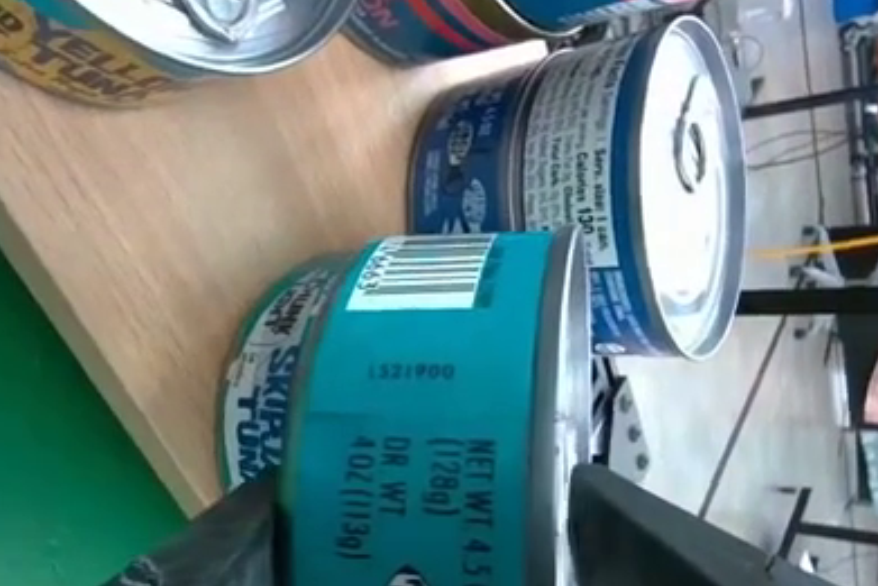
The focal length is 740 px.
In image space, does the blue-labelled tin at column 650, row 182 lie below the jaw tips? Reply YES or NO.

NO.

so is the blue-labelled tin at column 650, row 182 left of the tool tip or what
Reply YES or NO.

NO.

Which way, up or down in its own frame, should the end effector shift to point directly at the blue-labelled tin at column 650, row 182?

Up.

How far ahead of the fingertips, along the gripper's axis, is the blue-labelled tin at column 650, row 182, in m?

0.075 meters.

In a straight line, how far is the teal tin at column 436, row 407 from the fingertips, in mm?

21 millimeters.

